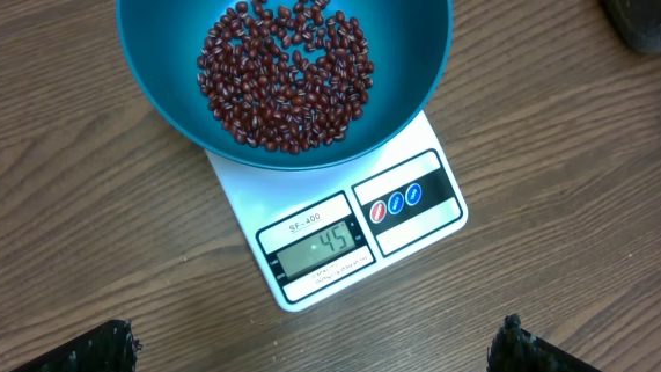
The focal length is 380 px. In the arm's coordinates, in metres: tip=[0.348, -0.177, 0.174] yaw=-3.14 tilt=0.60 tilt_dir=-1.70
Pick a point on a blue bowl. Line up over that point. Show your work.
Blue bowl: pixel (411, 70)
Spot straight below the gripper: (295, 291)
Error right in the picture ≈ 0.065 m
Error up in the picture ≈ 0.133 m
Picture right, in the arm's axes = (cos(yaw), sin(yaw)) = (cos(-3.14), sin(-3.14)) = (-1.000, -0.002)
Picture up, in the arm's axes = (-sin(yaw), cos(yaw)) = (0.002, -1.000)
Move = error right × picture right + error up × picture up = 0.065 × (-1.000, -0.002) + 0.133 × (0.002, -1.000) = (-0.065, -0.133) m
New position = tip + move = (0.348, -0.177) + (-0.065, -0.133) = (0.283, -0.310) m
Length of the move = √((-0.065)² + (-0.133)²) = 0.148 m
Already lined up (within 0.02 m)? 0.148 ≥ 0.02, so no
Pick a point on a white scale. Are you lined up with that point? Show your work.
White scale: pixel (247, 198)
Spot straight below the gripper: (295, 291)
Error right in the picture ≈ -0.034 m
Error up in the picture ≈ 0.062 m
Picture right, in the arm's axes = (cos(yaw), sin(yaw)) = (cos(-3.14), sin(-3.14)) = (-1.000, -0.002)
Picture up, in the arm's axes = (-sin(yaw), cos(yaw)) = (0.002, -1.000)
Move = error right × picture right + error up × picture up = -0.034 × (-1.000, -0.002) + 0.062 × (0.002, -1.000) = (0.034, -0.062) m
New position = tip + move = (0.348, -0.177) + (0.034, -0.062) = (0.382, -0.239) m
Length of the move = √(0.034² + (-0.062)²) = 0.071 m
Lined up (within 0.02 m)? 0.071 ≥ 0.02, so no
